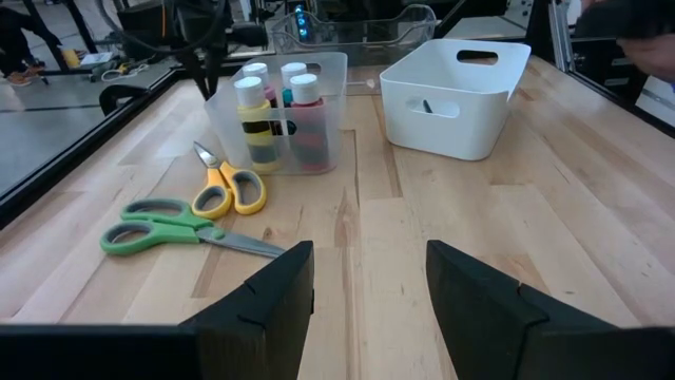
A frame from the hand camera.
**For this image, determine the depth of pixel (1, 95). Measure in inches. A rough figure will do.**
about 136 inches

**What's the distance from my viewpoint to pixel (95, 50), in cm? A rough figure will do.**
about 379 centimeters

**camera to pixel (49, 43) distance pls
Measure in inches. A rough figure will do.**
about 136 inches

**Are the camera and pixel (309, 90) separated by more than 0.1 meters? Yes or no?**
yes

